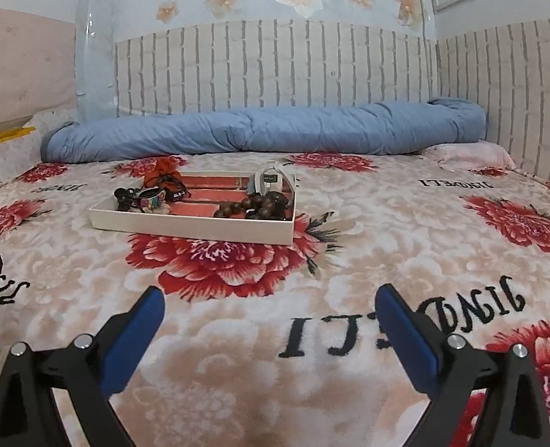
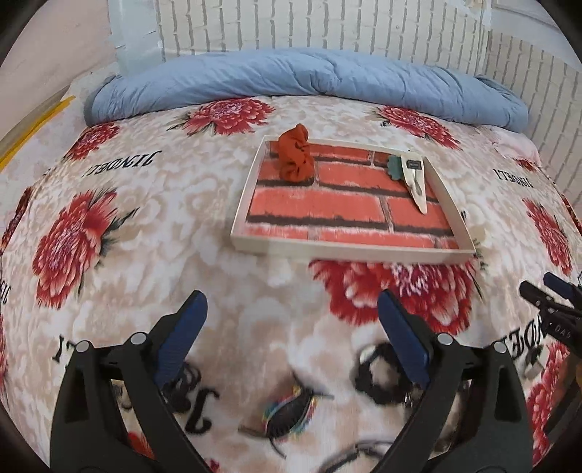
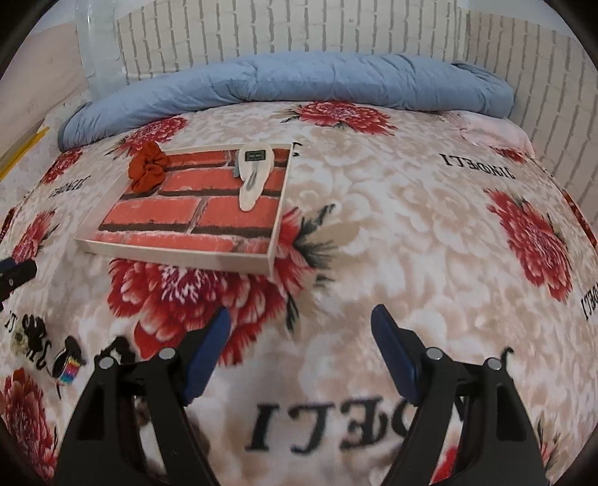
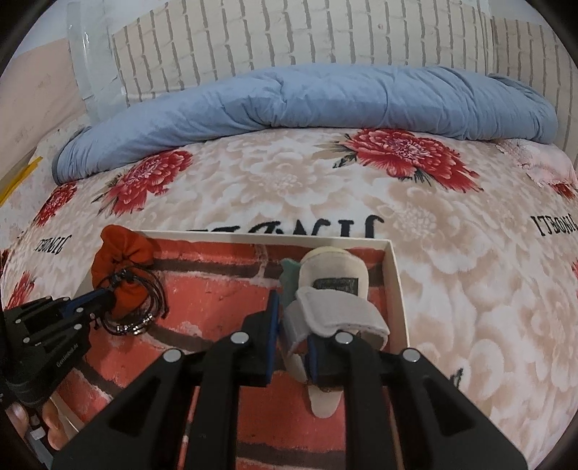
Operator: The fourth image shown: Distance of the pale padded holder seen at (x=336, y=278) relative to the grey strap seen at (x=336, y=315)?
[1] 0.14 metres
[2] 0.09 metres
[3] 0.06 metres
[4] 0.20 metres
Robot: [3]
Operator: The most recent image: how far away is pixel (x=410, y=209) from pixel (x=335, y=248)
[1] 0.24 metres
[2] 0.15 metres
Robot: [2]
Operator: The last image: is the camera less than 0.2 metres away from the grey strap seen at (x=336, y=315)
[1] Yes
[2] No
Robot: [1]
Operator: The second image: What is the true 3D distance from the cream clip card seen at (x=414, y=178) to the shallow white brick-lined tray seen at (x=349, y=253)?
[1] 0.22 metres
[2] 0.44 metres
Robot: [1]
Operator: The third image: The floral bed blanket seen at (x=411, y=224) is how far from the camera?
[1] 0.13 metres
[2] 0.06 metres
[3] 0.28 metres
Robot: [3]
